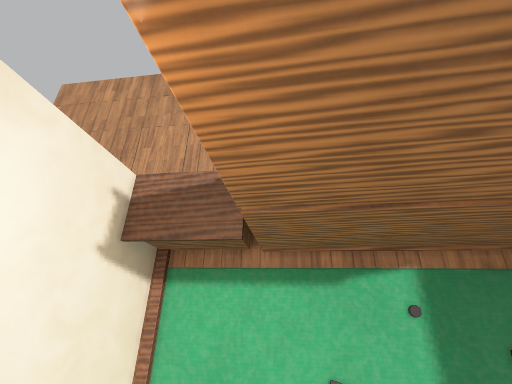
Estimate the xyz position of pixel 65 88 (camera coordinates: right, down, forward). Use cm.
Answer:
(-280.5, -152.4, 382.0)

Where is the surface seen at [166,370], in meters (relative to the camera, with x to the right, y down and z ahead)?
(-0.725, 1.445, 2.101)

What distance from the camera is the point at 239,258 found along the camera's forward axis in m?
2.40

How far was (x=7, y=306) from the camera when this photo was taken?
121.9 centimetres

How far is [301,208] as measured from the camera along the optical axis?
1.42m

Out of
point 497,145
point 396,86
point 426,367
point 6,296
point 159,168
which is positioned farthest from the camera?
point 159,168

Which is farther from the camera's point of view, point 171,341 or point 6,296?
point 171,341

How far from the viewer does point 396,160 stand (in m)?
0.98

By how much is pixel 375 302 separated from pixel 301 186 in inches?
58.09

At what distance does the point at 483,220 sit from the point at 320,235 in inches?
38.65

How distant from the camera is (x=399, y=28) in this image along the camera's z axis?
531mm

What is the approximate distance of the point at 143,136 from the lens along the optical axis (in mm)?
3202

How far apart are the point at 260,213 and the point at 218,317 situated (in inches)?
49.37

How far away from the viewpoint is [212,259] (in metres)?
2.43

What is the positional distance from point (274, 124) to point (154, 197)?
1.61 m

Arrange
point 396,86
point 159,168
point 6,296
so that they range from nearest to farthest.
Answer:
point 396,86
point 6,296
point 159,168

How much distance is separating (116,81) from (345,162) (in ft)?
12.72

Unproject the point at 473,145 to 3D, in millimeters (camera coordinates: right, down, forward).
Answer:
(743, -159, 886)

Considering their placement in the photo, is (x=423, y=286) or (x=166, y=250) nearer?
(x=423, y=286)

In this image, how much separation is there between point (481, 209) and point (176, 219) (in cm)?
194.1

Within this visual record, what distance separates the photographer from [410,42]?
0.56 meters

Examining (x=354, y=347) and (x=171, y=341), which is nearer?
(x=354, y=347)

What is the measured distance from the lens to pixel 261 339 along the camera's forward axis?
6.874 feet
